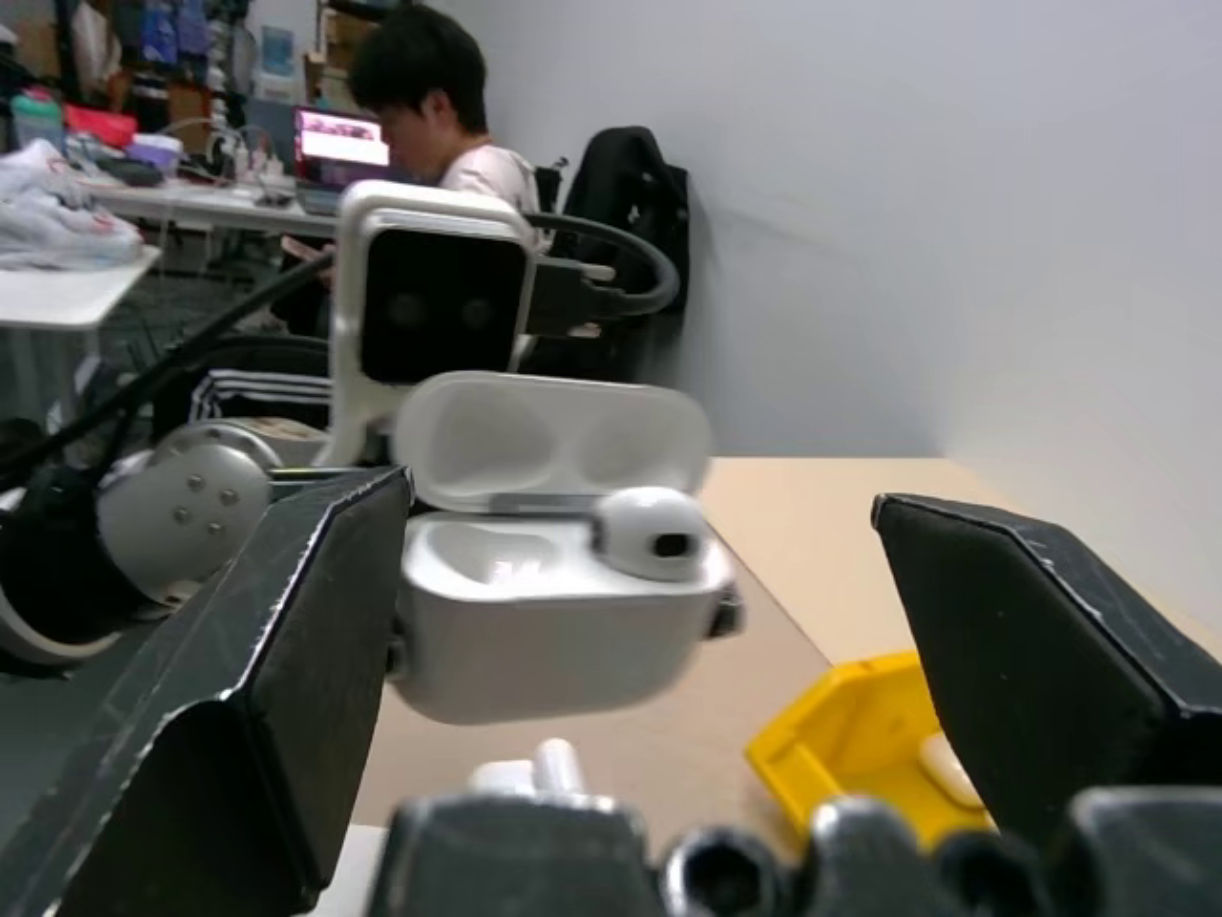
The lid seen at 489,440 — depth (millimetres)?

The camera is 159 mm from the lid seen at 489,440.

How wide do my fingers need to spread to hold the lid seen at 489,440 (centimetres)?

Close to 2.8 cm.

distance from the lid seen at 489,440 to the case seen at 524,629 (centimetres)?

Around 4.8 cm.

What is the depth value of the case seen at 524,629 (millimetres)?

The depth is 125 mm.

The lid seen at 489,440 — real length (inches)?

Somewhere around 2.7 in.

